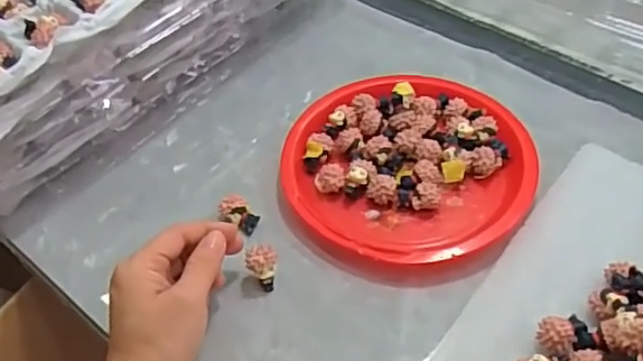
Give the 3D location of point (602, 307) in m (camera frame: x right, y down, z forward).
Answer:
(0.170, 0.077, 0.403)

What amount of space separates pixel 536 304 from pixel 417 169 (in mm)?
127

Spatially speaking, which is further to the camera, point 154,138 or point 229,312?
point 154,138

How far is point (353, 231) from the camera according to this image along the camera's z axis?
45.8cm

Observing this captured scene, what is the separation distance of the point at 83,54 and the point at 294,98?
0.184 metres

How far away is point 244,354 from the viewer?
0.415 metres

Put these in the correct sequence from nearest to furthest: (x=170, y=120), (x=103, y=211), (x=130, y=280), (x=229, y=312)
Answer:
(x=130, y=280) < (x=229, y=312) < (x=103, y=211) < (x=170, y=120)

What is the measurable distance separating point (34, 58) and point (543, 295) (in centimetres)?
36.4

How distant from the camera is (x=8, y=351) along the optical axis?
1.638ft

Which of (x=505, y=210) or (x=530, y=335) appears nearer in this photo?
(x=530, y=335)

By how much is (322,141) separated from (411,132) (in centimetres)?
7.0

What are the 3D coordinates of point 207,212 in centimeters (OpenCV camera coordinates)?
(-8.5, 2.4, 49.8)

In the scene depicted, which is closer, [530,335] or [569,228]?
[530,335]

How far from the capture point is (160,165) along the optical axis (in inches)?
20.82

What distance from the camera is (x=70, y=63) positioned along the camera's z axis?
0.477m

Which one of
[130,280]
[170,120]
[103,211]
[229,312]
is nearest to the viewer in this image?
[130,280]

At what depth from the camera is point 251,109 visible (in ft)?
1.892

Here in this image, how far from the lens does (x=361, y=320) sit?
1.401 feet

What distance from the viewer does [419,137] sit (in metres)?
0.511

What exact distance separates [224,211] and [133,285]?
0.112m

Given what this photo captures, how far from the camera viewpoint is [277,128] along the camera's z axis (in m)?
0.561

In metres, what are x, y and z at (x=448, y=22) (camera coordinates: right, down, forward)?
(0.123, -0.152, 0.644)

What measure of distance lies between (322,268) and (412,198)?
8.2 centimetres
